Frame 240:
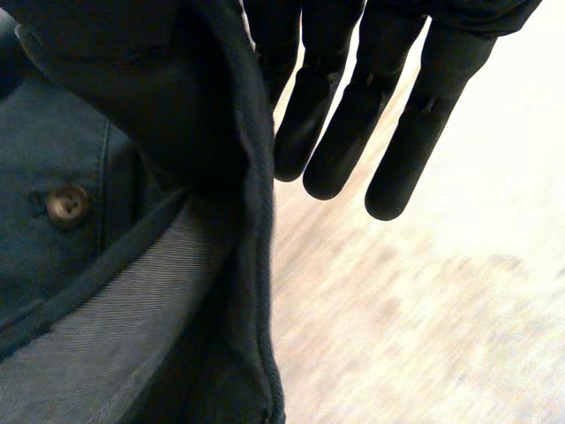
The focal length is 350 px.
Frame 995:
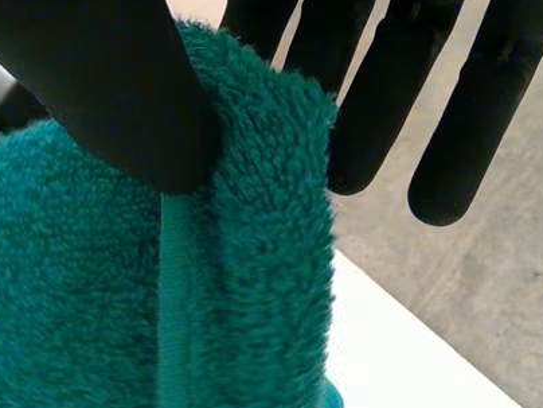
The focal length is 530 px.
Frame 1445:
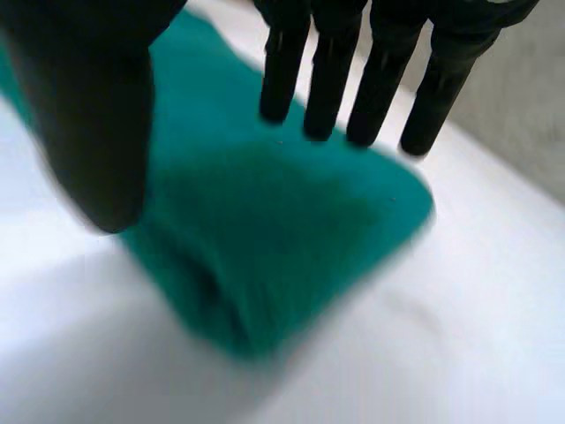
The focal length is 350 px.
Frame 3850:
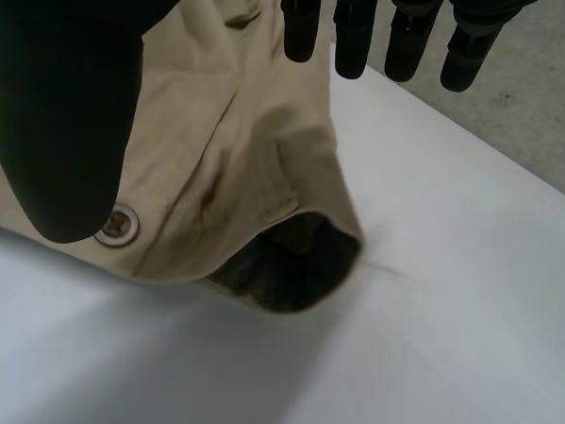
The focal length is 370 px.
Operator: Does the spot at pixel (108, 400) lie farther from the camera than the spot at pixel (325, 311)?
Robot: Nope.
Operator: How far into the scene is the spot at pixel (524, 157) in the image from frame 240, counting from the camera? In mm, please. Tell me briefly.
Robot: The camera is 581 millimeters from the spot at pixel (524, 157) in the image from frame 240.
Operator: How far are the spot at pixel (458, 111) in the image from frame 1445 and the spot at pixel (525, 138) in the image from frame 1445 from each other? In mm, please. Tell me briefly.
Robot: Roughly 114 millimeters in a straight line.
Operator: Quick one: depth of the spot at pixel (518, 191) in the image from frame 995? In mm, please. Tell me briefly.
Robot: I'd say 710 millimeters.
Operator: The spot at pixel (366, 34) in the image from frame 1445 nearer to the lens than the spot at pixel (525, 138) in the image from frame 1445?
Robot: Nope.
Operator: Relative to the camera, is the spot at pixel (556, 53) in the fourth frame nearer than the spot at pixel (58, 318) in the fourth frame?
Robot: Nope.
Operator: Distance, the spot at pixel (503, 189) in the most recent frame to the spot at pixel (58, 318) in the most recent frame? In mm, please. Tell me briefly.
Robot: 506 millimeters
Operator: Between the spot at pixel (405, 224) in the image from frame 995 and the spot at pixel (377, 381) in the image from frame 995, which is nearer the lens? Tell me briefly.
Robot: The spot at pixel (377, 381) in the image from frame 995 is nearer the lens.
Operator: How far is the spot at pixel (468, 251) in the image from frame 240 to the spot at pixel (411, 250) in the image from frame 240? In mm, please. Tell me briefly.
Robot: They're about 87 millimeters apart.
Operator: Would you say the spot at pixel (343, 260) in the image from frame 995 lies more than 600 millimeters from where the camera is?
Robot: Yep.
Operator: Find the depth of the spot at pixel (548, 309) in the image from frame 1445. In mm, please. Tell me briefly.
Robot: 263 millimeters from the camera.
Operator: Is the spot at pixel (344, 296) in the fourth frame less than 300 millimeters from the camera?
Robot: Yep.
